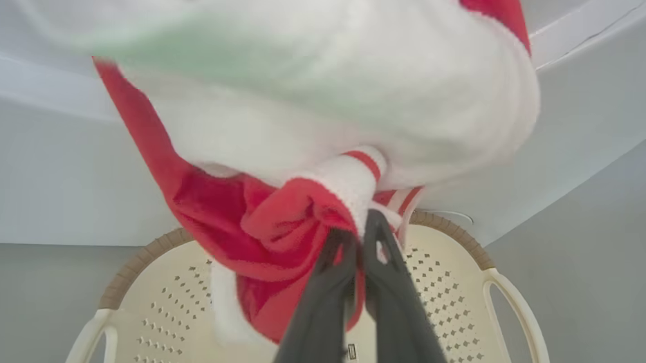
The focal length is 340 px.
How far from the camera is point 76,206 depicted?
0.289 metres

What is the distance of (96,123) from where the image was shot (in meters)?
0.202

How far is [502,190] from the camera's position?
0.287m

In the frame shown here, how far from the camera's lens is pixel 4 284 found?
13.69 inches

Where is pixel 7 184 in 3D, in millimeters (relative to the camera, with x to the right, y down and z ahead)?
(-223, 2, 255)

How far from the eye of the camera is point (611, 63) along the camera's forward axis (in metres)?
0.160

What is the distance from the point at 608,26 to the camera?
143mm

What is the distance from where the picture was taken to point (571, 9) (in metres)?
0.146

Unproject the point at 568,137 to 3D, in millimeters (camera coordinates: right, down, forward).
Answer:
(170, -30, 216)

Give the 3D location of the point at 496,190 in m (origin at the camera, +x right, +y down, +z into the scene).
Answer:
(0.155, 0.009, 0.286)

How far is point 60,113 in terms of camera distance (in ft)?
0.637

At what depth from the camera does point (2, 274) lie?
35.2 centimetres

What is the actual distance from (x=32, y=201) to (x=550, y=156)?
1.305 ft

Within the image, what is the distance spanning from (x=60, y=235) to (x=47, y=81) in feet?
0.716

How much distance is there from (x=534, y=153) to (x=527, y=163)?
1.5 centimetres
